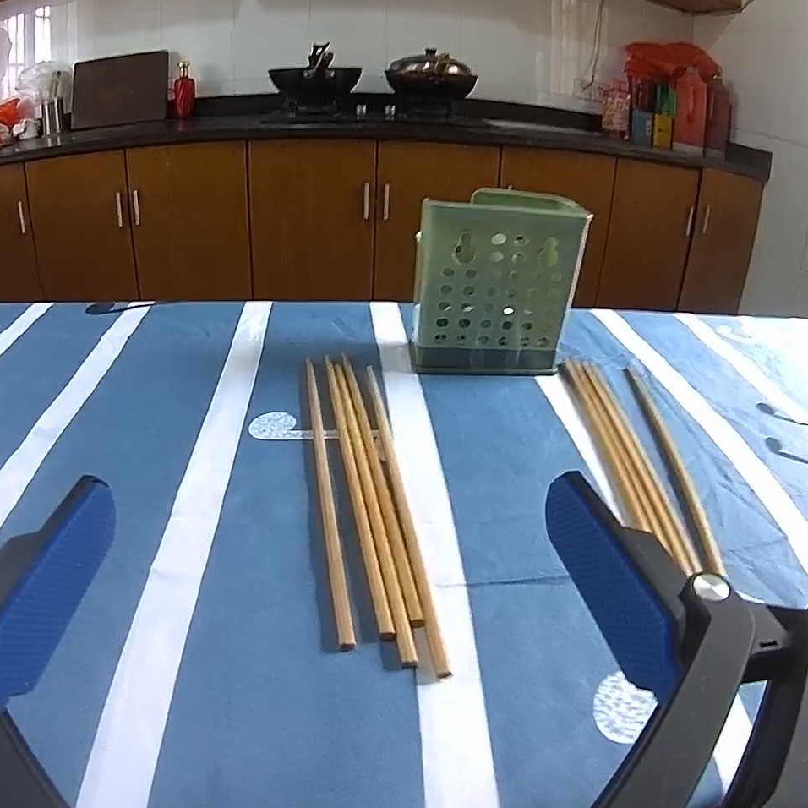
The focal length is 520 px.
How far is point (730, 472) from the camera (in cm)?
29.3
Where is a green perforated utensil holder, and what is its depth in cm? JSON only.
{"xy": [493, 292], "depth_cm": 39.9}
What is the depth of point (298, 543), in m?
0.263
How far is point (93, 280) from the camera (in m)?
1.609
